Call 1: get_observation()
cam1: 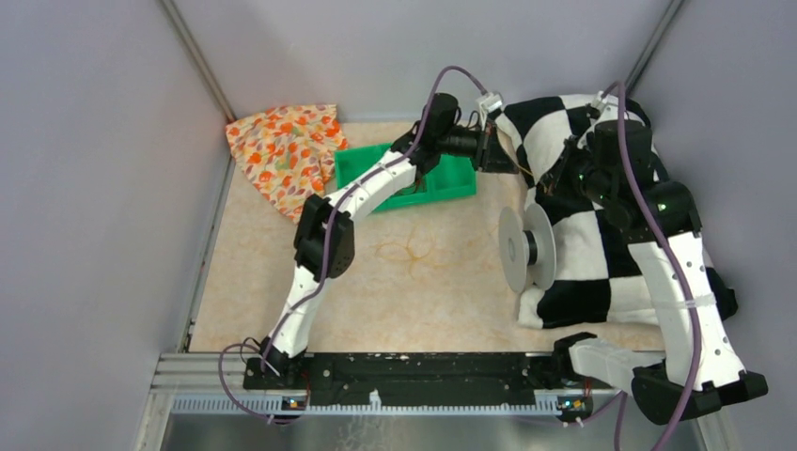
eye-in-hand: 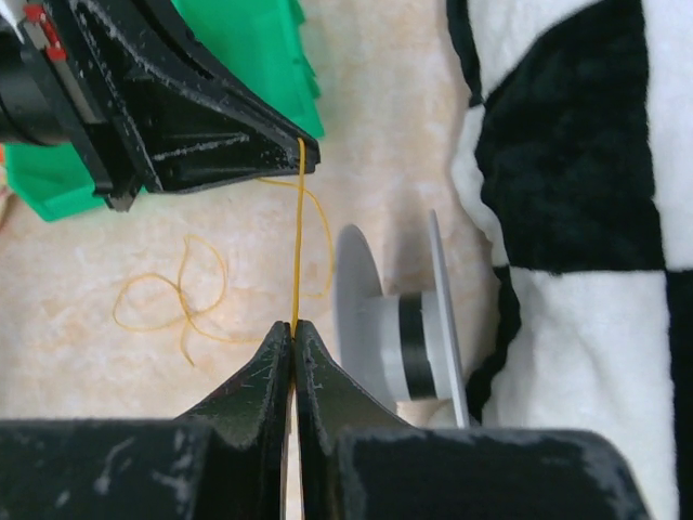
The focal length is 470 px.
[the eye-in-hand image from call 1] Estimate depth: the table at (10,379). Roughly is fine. 58 centimeters.
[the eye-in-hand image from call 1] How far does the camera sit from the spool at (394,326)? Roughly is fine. 33 centimeters.
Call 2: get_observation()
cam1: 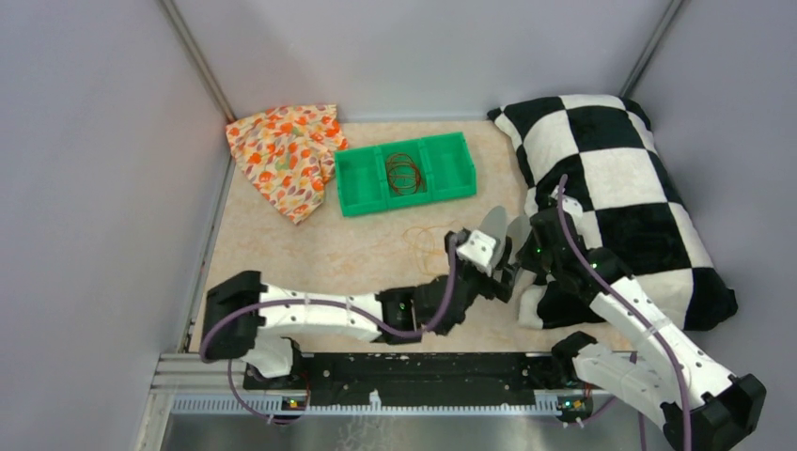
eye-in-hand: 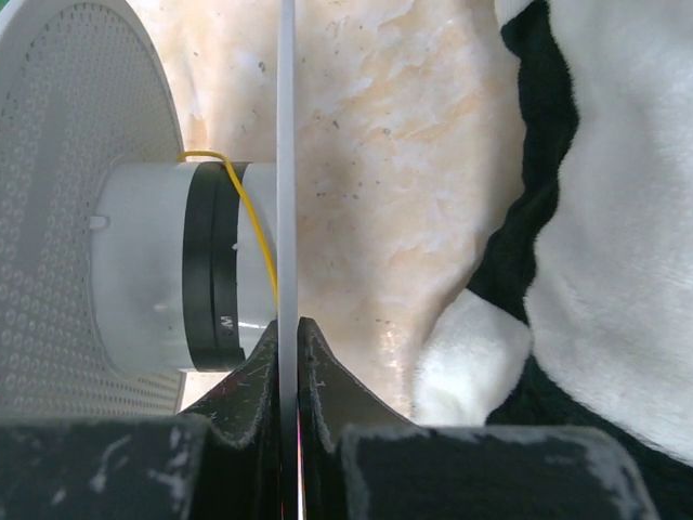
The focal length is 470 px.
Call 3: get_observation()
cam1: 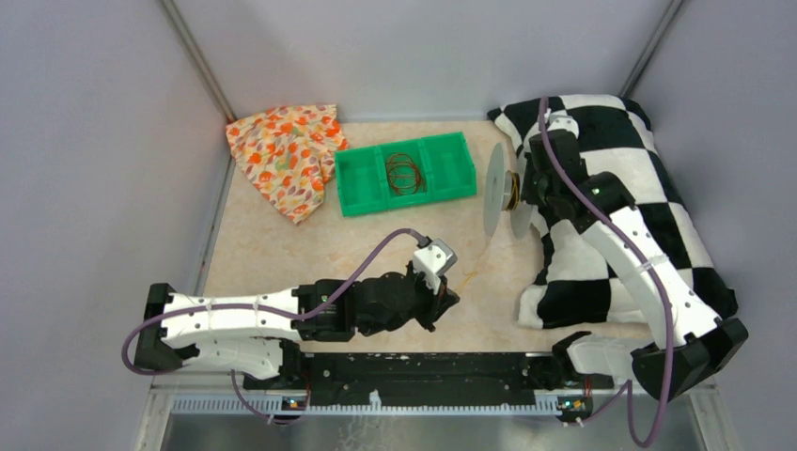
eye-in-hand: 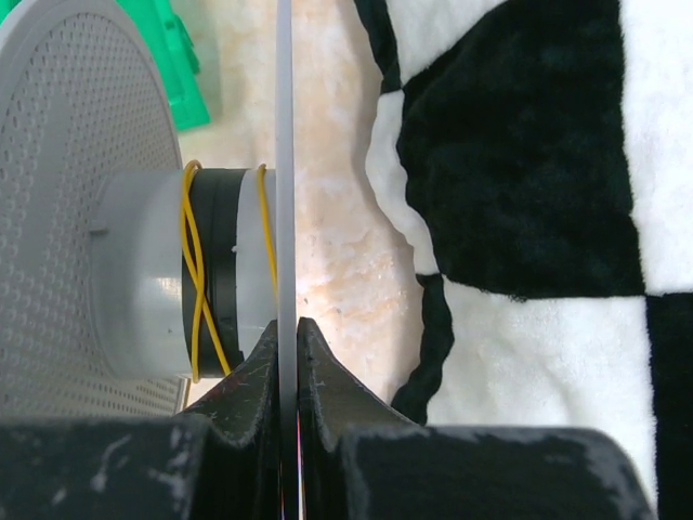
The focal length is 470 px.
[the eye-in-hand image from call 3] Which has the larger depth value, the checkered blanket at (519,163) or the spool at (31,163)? The checkered blanket.
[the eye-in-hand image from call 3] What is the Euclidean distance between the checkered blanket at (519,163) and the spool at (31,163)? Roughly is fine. 22 centimeters.
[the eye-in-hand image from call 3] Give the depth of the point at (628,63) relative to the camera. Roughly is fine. 22 centimeters.
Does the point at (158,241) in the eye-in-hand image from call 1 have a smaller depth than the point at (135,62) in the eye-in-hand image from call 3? No.
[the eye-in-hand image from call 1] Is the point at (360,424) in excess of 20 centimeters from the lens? No.
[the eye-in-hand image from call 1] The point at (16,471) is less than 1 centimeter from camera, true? No.
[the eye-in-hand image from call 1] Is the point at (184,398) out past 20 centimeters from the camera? Yes.
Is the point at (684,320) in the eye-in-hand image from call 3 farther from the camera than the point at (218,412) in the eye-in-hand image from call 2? Yes.
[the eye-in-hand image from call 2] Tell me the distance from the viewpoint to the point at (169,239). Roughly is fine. 14 centimeters.
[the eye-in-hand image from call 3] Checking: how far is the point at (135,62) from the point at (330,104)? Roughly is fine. 24 centimeters.
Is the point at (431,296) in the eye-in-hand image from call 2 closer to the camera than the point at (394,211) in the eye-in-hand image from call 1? Yes.
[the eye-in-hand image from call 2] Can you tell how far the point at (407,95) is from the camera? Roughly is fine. 26 centimeters.
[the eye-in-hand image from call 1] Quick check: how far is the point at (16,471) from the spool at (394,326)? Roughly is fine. 31 centimeters.
